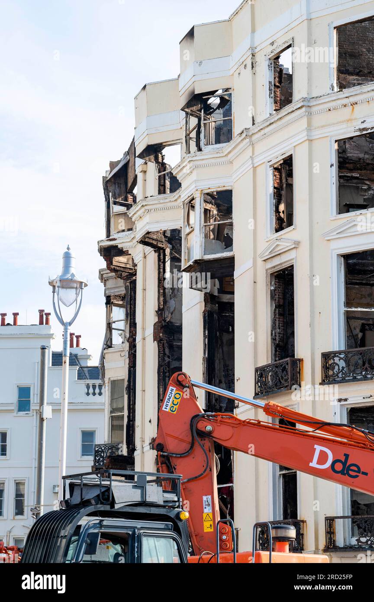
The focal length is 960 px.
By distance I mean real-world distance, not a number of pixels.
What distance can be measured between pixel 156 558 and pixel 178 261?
23.0m

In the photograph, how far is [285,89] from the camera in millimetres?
30234

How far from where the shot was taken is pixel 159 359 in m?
32.1

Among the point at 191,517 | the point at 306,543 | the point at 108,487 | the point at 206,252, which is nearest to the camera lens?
the point at 108,487

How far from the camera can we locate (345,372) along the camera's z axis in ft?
73.1

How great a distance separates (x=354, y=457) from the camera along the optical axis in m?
15.7

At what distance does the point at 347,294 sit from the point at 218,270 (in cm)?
384

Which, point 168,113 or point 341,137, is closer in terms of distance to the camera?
point 341,137

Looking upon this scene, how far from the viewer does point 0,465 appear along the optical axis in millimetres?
53062

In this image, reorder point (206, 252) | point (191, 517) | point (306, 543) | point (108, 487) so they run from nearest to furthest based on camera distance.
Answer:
point (108, 487) < point (191, 517) < point (306, 543) < point (206, 252)

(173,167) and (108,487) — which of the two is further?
(173,167)

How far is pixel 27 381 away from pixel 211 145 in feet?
95.2

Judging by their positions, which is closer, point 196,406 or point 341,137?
point 196,406

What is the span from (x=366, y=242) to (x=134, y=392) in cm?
1429

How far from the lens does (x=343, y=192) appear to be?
27594mm

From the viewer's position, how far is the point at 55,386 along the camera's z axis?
2176 inches

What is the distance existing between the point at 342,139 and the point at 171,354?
10.9 metres

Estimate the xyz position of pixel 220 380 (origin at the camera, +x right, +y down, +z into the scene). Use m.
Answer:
(0.99, 2.37, 28.64)

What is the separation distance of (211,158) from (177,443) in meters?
13.2

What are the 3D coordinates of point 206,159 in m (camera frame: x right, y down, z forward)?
(0.58, -4.13, 28.02)

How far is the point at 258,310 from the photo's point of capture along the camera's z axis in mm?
25172

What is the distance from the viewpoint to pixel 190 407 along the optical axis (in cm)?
1667
